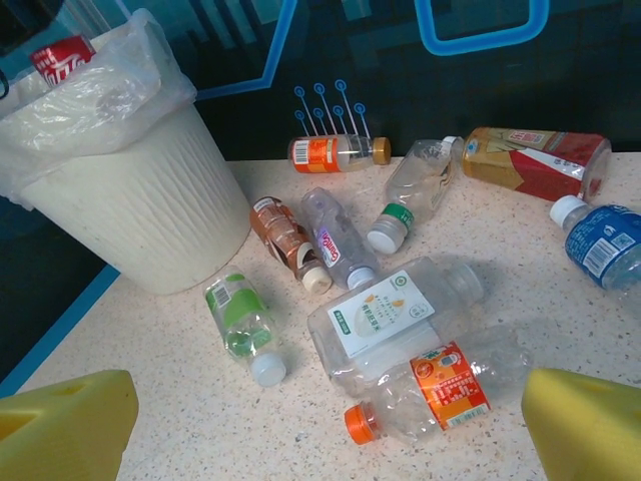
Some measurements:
If the orange-capped bottle located at <441, 386> shifted slightly left in the frame, would the horizontal distance between the orange-capped bottle located at <441, 386> and the green-labelled bottle located at <240, 316> shrink?
yes

Would shifting the white-labelled bottle located at <391, 316> a little to the left in the picture bring it closer to the amber bottle located at <535, 161> there?
no

Is the x-value of the green-labelled bottle located at <240, 316> larger than that of the orange-capped bottle located at <441, 386> in the image?
no

If the image were displayed upside down on a monitor, which of the green-labelled bottle located at <240, 316> or the amber bottle located at <535, 161> would a viewer see further up the screen?
the green-labelled bottle

